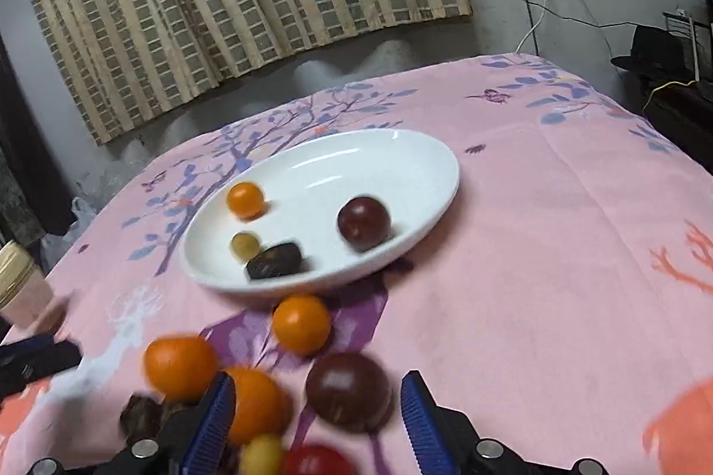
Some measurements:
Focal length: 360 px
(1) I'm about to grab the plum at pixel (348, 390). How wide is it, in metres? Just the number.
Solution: 0.044
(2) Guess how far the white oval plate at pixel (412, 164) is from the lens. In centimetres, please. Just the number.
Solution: 32.6
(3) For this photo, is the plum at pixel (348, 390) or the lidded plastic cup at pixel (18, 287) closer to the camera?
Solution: plum
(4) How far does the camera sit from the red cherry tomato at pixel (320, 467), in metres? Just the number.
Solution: 0.139
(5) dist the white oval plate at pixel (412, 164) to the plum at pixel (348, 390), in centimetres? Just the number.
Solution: 24.8
